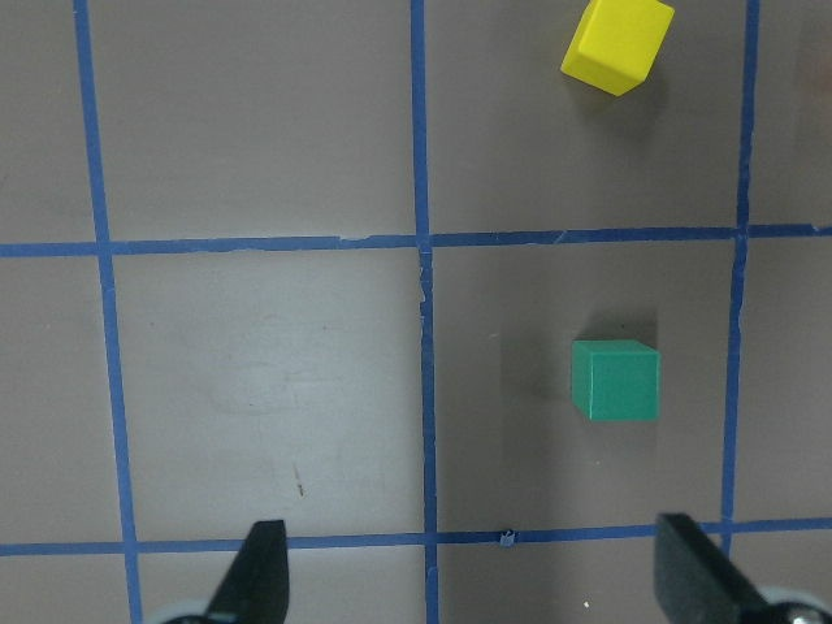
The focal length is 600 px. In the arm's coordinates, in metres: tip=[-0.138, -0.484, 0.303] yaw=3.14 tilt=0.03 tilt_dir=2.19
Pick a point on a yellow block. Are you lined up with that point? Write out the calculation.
Yellow block: at (619, 35)
Going straight down, the gripper lands at: (430, 338)
Error right in the picture ≈ 0.123 m
Error up in the picture ≈ 0.204 m
Picture right, in the arm's axes = (cos(yaw), sin(yaw)) = (cos(3.14), sin(3.14)) = (-1.000, 0.002)
Picture up, in the arm's axes = (-sin(yaw), cos(yaw)) = (-0.002, -1.000)
Move = error right × picture right + error up × picture up = 0.123 × (-1.000, 0.002) + 0.204 × (-0.002, -1.000) = (-0.123, -0.204) m
Goal = tip + move = (-0.138, -0.484) + (-0.123, -0.204) = (-0.261, -0.688) m
Distance to move = √((-0.123)² + (-0.204)²) = 0.238 m
Lined up (within 0.02 m)? 0.238 ≥ 0.02, so no
